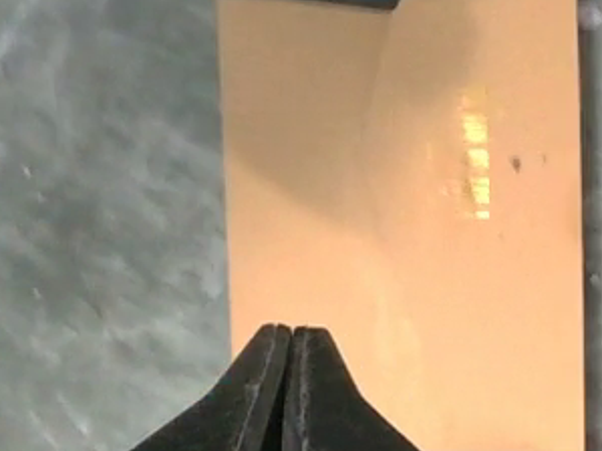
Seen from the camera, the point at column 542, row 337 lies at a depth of 20.5cm.
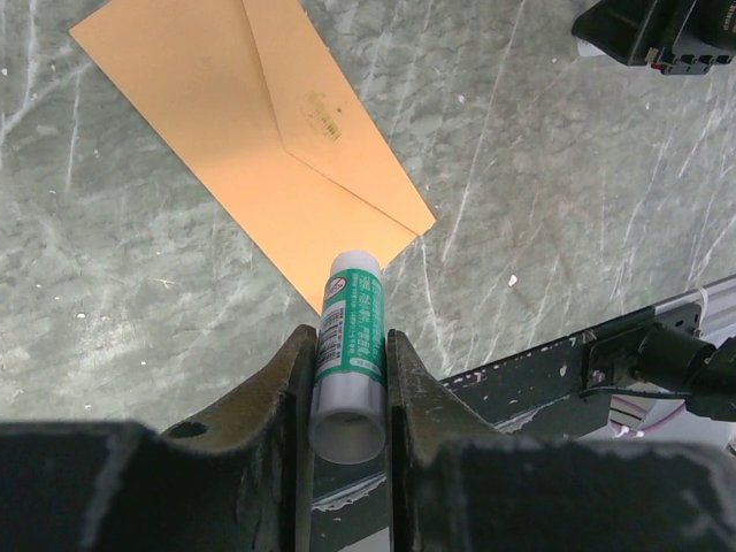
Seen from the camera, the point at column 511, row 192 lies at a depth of 40.7cm.
